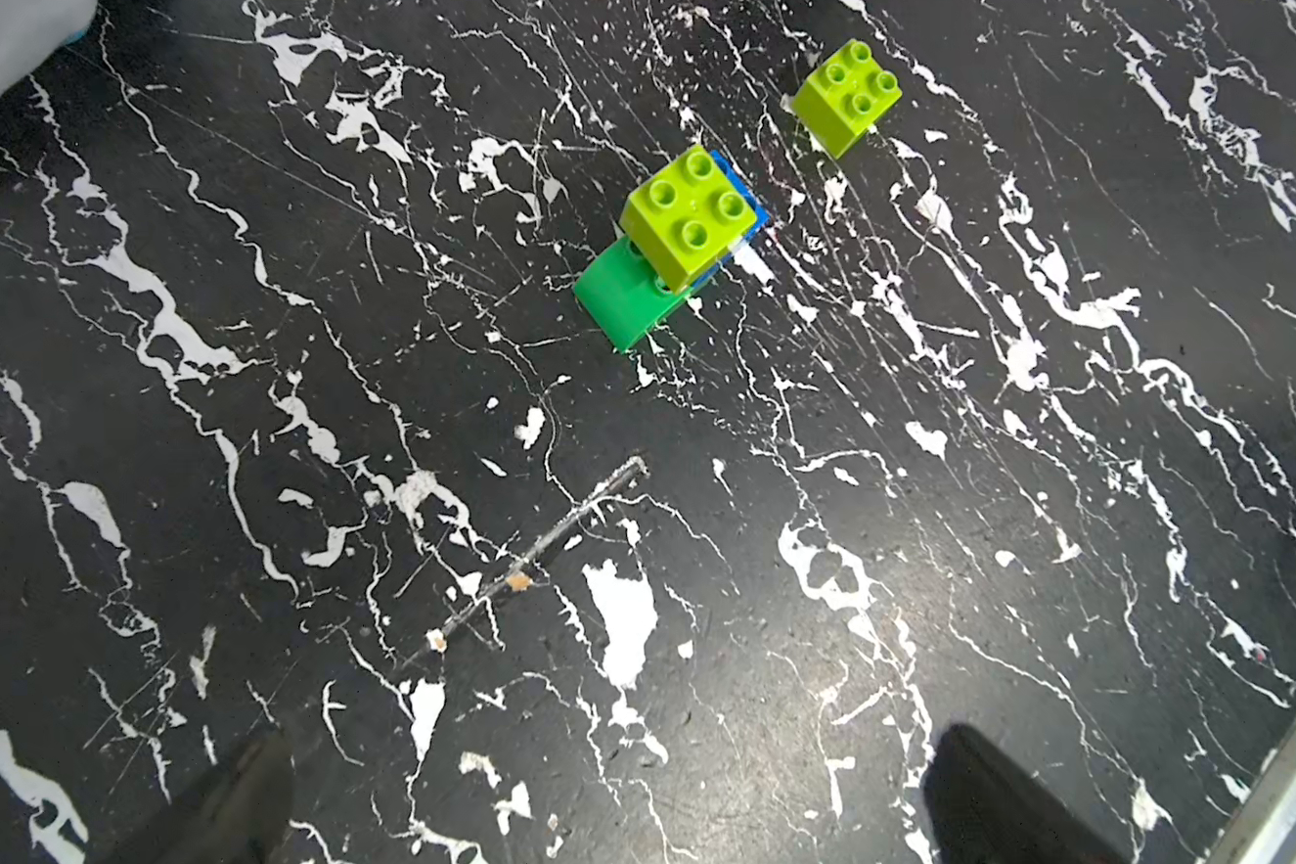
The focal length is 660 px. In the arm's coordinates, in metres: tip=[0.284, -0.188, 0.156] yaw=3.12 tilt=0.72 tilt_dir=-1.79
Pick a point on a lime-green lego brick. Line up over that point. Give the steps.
Lime-green lego brick: at (849, 90)
Where the gripper would land: (549, 647)
Error right in the picture ≈ 0.117 m
Error up in the picture ≈ 0.205 m
Picture right, in the arm's axes = (cos(yaw), sin(yaw)) = (cos(3.12), sin(3.12)) = (-1.000, 0.022)
Picture up, in the arm's axes = (-sin(yaw), cos(yaw)) = (-0.022, -1.000)
Move = error right × picture right + error up × picture up = 0.117 × (-1.000, 0.022) + 0.205 × (-0.022, -1.000) = (-0.122, -0.202) m
New position = tip + move = (0.284, -0.188) + (-0.122, -0.202) = (0.162, -0.390) m
Distance to move = √((-0.122)² + (-0.202)²) = 0.236 m
Lined up before the move (within 0.02 m)? 0.236 ≥ 0.02, so no
